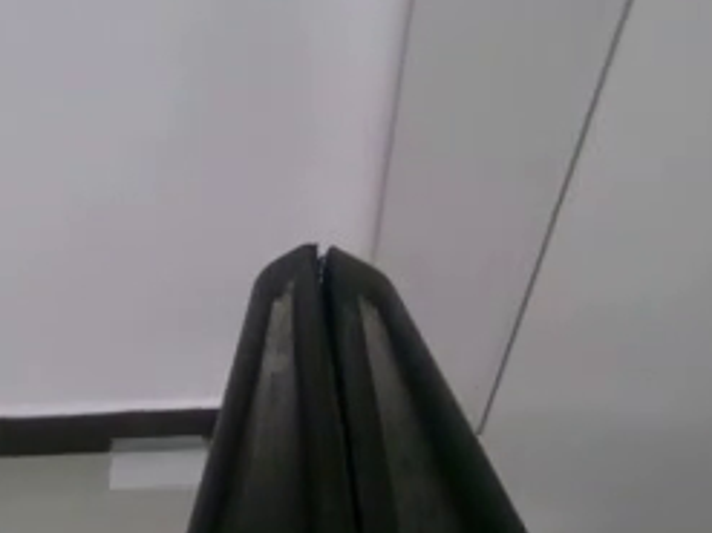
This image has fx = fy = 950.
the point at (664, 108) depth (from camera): 17.2 inches
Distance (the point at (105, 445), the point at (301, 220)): 15.9 inches
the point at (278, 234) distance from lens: 34.5 inches
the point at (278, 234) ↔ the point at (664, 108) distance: 19.2 inches
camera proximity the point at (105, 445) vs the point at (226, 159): the point at (226, 159)
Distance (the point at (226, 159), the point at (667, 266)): 16.2 inches
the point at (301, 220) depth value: 34.2 inches
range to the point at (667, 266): 20.5 inches
